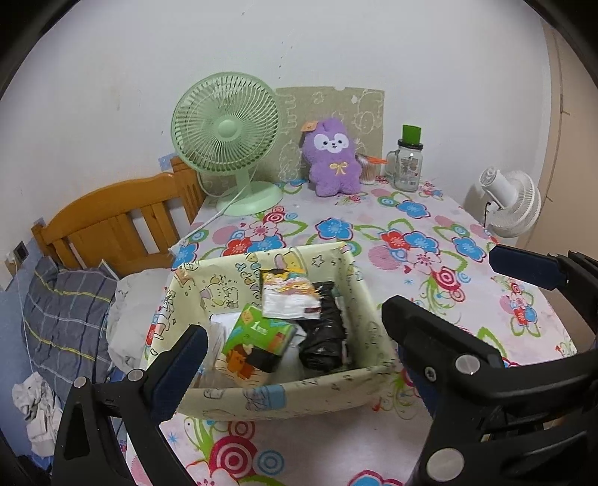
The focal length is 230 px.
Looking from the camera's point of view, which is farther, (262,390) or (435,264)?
(435,264)

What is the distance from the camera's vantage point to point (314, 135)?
20.85 inches

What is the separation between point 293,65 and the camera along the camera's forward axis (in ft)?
1.463

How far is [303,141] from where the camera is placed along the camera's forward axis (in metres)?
0.596

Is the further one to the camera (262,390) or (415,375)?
(262,390)

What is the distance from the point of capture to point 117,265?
706 mm

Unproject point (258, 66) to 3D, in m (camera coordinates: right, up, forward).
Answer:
(-0.113, 0.511, 0.435)

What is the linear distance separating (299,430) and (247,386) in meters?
0.078

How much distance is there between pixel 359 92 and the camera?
51.2 centimetres

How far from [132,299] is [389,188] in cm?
73.1

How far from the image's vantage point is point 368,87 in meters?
0.501

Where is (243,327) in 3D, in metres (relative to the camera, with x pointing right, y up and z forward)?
(-0.052, -0.059, 0.195)

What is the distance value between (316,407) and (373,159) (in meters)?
0.585

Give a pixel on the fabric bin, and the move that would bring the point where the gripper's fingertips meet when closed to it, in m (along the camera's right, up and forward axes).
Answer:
[269,396], offset (-0.021, -0.053, -0.001)

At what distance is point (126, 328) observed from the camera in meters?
0.374

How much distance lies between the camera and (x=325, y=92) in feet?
1.664

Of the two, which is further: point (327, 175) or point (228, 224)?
point (327, 175)

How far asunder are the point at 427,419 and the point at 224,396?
205 millimetres
